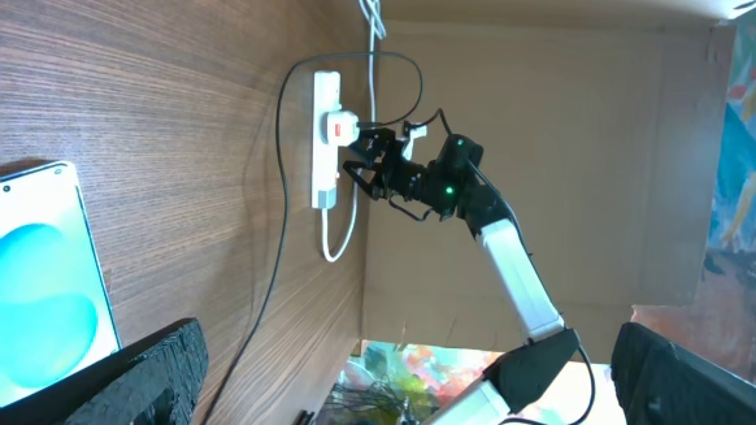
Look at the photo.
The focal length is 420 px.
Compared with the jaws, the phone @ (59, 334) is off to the left.
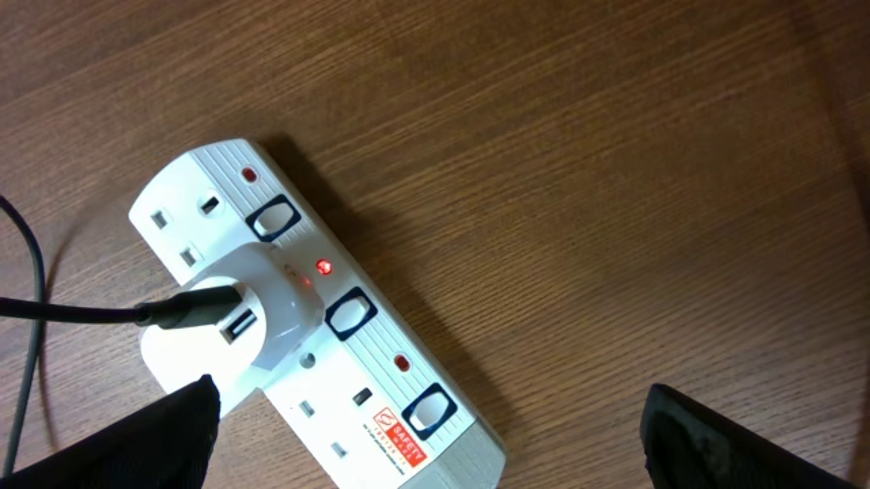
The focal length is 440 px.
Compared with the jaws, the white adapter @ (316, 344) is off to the left.
